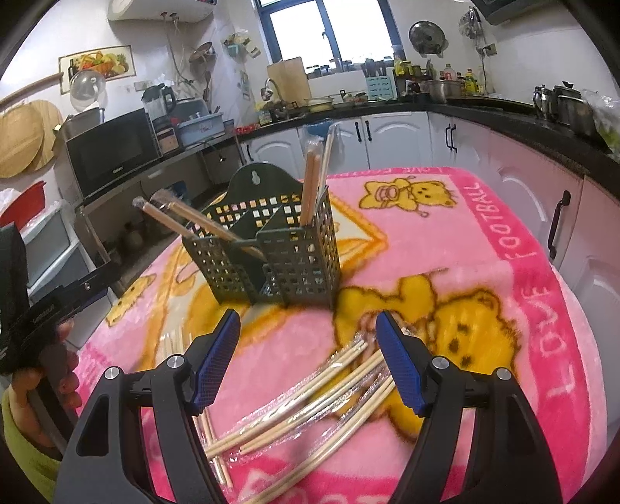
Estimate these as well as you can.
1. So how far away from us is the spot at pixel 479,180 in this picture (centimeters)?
46.1cm.
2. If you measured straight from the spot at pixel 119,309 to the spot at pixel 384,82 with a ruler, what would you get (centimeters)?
203.5cm.
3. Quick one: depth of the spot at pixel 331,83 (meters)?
1.555m.
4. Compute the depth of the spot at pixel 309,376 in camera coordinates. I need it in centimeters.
20.4cm.
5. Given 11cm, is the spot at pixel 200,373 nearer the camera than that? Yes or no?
Yes.
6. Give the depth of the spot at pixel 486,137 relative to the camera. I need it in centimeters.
47.6cm.
